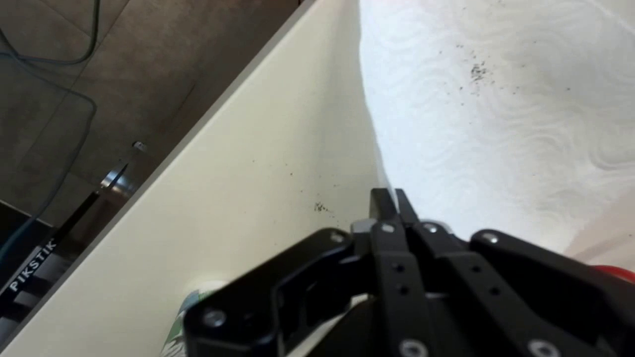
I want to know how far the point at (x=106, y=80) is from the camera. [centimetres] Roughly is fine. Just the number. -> 106
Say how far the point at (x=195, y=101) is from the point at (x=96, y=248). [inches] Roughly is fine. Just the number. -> 35
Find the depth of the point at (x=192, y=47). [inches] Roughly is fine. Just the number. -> 40
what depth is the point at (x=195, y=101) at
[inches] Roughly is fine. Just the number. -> 44
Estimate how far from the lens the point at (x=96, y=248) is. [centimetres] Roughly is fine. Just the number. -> 30
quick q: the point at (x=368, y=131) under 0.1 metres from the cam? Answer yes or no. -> no
